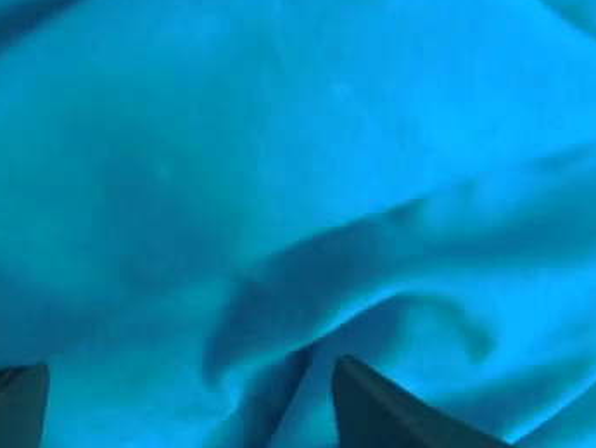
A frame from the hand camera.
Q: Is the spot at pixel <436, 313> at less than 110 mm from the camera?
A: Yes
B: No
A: B
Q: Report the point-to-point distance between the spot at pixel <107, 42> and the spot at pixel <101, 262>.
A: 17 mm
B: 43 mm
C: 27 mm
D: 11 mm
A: B
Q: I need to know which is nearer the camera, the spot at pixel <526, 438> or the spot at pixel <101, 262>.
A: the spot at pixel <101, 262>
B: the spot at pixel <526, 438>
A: A
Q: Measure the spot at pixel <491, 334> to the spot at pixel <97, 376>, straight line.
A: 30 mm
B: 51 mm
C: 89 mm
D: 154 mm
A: C
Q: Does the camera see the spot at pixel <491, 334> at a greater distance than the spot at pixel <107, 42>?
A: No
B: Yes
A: B
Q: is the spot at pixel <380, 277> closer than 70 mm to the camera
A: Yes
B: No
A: B
